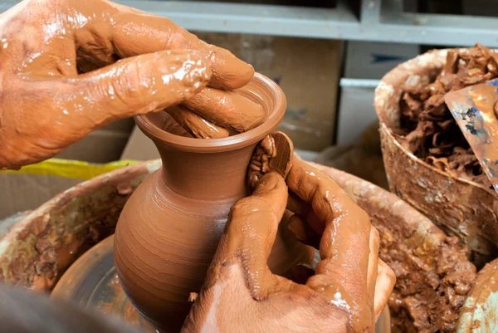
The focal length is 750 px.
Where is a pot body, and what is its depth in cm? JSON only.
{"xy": [192, 211], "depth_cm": 44.0}
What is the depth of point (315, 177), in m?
0.446
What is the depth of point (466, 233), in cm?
59.6
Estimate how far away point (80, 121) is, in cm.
34.7
